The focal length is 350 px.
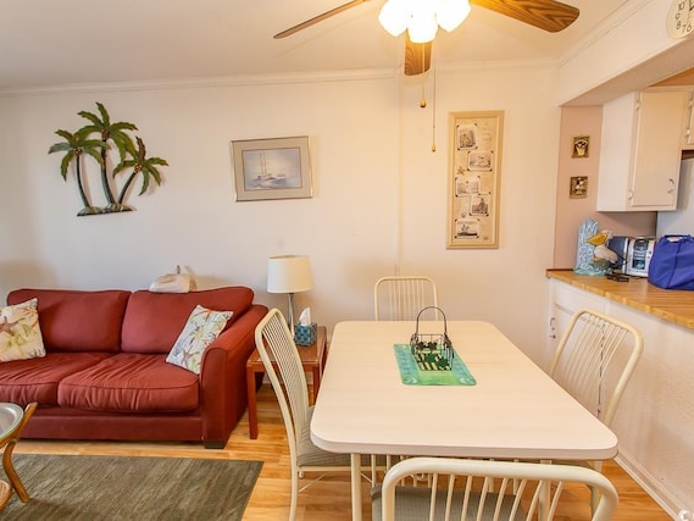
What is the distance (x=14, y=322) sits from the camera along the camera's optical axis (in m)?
2.37

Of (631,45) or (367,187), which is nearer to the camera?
(631,45)

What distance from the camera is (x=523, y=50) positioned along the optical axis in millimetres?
2390

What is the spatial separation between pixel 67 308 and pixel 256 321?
147 centimetres

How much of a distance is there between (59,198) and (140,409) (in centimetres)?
202

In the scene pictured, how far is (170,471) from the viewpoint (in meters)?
1.87

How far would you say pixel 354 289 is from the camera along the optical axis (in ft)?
9.26

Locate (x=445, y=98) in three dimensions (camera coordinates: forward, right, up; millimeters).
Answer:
(2619, 727, 1201)

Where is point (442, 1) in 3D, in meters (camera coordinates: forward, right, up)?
(1.20, 0.32, 0.87)

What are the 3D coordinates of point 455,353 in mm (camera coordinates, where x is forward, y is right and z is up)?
(1622, 495, -425)

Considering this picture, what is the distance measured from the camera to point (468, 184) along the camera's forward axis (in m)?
2.68

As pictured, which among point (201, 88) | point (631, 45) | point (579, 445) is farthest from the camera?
point (201, 88)

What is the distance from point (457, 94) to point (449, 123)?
22cm

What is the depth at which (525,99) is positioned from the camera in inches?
102

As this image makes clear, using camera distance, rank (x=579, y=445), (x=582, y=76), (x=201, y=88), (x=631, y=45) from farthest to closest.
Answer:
(x=201, y=88), (x=582, y=76), (x=631, y=45), (x=579, y=445)

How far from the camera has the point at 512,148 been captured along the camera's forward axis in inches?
104

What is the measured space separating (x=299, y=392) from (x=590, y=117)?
108 inches

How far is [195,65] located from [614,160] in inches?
117

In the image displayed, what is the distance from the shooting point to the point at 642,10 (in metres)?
1.79

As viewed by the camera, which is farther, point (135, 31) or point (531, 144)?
point (531, 144)

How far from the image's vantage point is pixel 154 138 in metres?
2.75

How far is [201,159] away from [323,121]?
1019 mm
